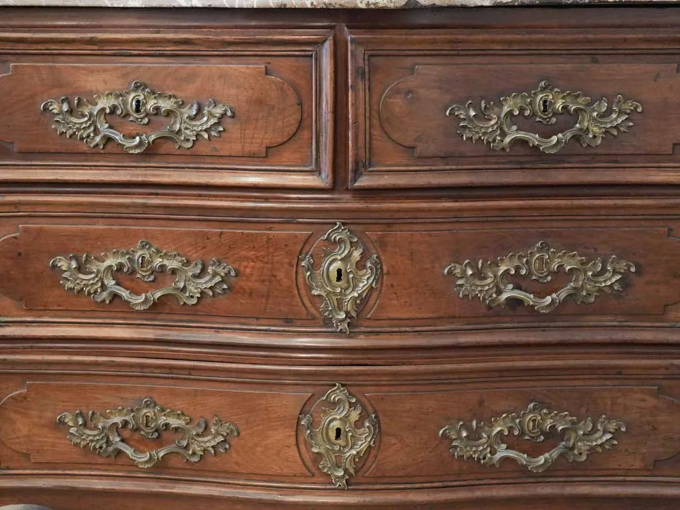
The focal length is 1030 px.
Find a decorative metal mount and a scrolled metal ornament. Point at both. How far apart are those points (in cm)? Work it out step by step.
Decorative metal mount: at (544, 113), depth ~ 132.8 cm
Scrolled metal ornament: at (137, 113), depth ~ 133.7 cm
Gap in the image plane ~ 52.7 cm
Depth gap = 133.7 - 132.8 = 0.9 cm
Straight-line distance = sqrt(gap in the image plane**2 + depth gap**2) = sqrt(52.7**2 + 0.9**2) = 52.7 cm
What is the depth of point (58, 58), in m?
1.34
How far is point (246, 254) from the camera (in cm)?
136.8
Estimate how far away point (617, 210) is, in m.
1.36
